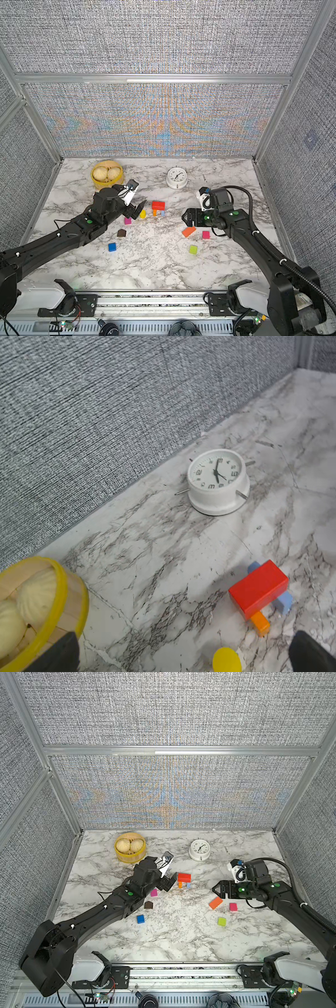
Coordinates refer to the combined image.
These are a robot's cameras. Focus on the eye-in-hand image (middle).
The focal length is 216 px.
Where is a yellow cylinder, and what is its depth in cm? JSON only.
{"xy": [226, 665], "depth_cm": 22.6}
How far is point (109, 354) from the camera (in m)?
0.402
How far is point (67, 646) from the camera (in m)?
0.087
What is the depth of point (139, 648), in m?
0.289
